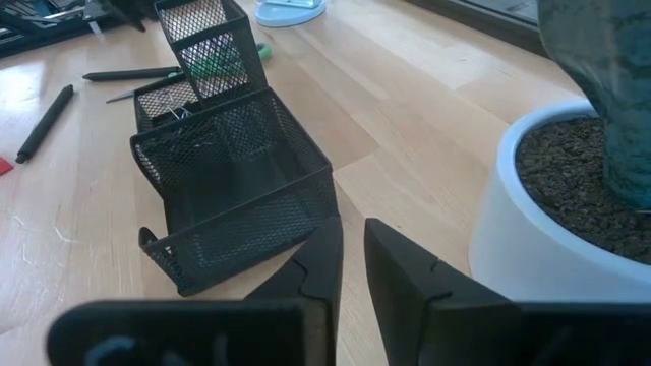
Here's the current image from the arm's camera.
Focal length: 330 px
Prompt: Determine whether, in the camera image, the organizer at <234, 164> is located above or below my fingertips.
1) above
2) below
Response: 1

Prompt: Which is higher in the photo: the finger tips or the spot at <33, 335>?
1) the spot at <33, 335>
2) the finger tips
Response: 2

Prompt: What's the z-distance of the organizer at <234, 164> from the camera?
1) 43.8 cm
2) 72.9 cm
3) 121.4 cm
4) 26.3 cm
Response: 4

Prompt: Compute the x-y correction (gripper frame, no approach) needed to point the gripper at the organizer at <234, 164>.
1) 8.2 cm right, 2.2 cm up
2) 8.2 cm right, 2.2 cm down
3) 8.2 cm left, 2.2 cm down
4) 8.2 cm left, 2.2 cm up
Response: 3

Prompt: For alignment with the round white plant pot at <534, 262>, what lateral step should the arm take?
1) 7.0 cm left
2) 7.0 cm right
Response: 2

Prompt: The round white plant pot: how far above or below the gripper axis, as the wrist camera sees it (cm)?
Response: 1.7 cm down.

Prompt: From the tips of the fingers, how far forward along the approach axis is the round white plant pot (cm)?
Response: 1.1 cm.

